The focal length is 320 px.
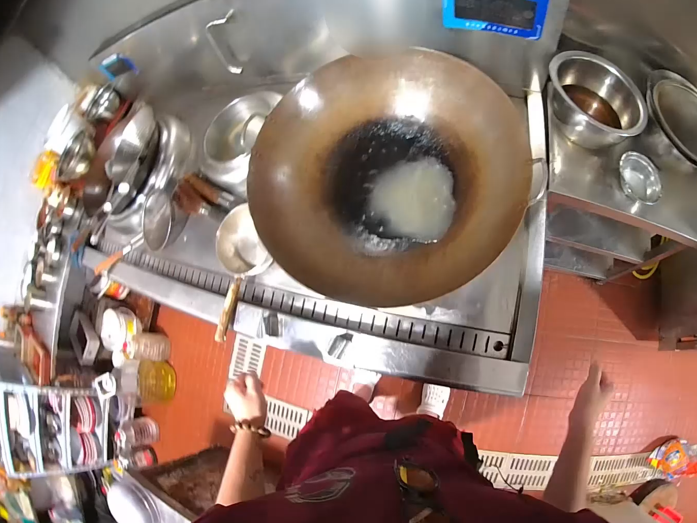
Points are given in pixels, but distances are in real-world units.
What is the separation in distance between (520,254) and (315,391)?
47.95 inches

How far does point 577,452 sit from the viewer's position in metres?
0.34

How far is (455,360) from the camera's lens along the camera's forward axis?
122.6 centimetres

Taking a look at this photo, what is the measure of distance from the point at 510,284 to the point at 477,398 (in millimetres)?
824

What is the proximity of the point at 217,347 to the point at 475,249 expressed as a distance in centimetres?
163.5

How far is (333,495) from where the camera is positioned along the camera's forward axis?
0.24 meters

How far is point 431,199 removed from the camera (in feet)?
2.28

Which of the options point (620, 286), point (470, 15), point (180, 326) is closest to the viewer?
point (470, 15)

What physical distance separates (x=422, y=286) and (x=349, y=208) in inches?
11.26

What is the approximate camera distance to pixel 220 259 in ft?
2.67

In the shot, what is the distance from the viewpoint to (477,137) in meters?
0.62

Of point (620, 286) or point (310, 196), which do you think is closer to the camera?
point (310, 196)

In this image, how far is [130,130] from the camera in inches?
37.66

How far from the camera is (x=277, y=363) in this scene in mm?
1575

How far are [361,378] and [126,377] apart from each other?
1512mm

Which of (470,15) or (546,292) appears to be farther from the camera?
(546,292)

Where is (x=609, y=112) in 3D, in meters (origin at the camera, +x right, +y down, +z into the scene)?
(0.730, -0.427, 0.595)

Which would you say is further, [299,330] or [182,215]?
[182,215]

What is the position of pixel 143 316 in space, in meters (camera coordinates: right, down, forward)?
(-1.342, 0.356, 1.728)

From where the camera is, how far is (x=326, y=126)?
2.365 feet

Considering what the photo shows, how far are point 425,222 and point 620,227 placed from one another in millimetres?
815

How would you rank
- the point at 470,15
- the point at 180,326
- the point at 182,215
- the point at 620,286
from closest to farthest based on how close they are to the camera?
the point at 470,15 → the point at 182,215 → the point at 620,286 → the point at 180,326

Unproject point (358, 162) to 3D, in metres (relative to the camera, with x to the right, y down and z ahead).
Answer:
(0.023, -0.251, 0.777)
